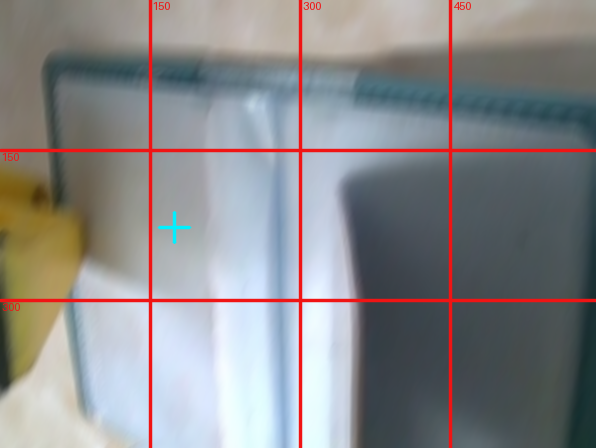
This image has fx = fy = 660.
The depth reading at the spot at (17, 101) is 20 centimeters.
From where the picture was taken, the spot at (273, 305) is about 14 centimeters away.
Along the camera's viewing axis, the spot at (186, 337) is 15 centimeters out.
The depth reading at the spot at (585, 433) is 10 centimeters.
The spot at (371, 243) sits 12 centimeters from the camera.
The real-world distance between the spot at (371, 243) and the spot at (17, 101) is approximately 13 centimeters.
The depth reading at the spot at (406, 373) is 12 centimeters.
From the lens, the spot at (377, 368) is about 12 centimeters away.
